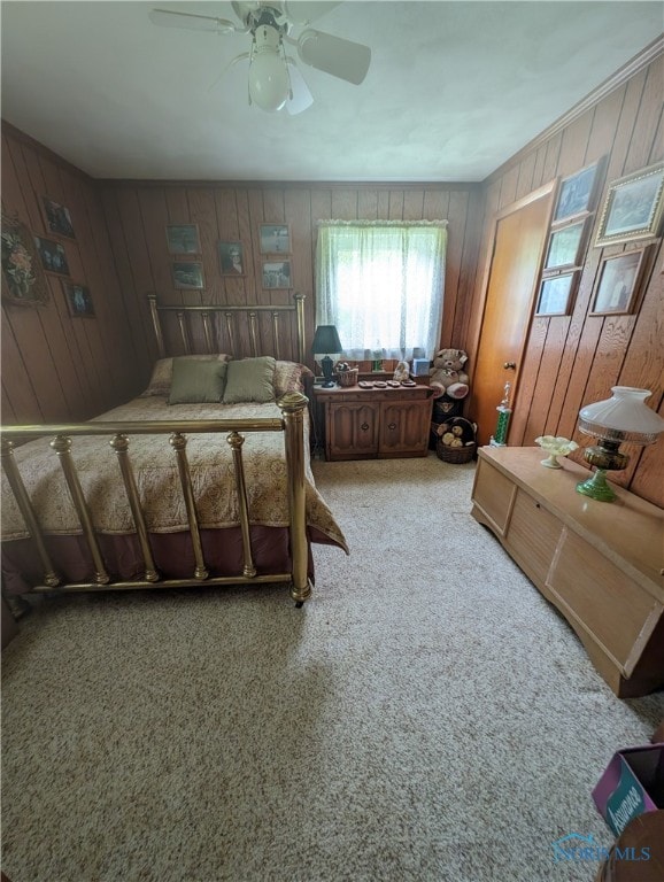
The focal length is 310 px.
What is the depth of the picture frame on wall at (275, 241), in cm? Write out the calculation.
Edge pixels: (259, 239), (290, 239)
Real span ≈ 28.3 cm
Apparent span = 290 − 259 = 31 px
Distance = focal length × real span ÷ apparent span = 310 × 28.3 ÷ 31 = 283.0 cm
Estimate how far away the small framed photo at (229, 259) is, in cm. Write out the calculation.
Edge pixels: (231, 242), (231, 276)
Real span ≈ 31.5 cm
Apparent span = 276 − 242 = 34 px
Distance = focal length × real span ÷ apparent span = 310 × 31.5 ÷ 34 = 287.2 cm
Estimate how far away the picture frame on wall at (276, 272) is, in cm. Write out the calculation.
Edge pixels: (276, 259), (276, 290)
Real span ≈ 28.7 cm
Apparent span = 290 − 259 = 31 px
Distance = focal length × real span ÷ apparent span = 310 × 28.7 ÷ 31 = 287.0 cm
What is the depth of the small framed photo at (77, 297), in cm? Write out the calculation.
Edge pixels: (75, 282), (82, 318)
Real span ≈ 28.9 cm
Apparent span = √((82 − 75)² + (318 − 282)²) = 37 px
Distance = focal length × real span ÷ apparent span = 310 × 28.9 ÷ 37 = 242.1 cm
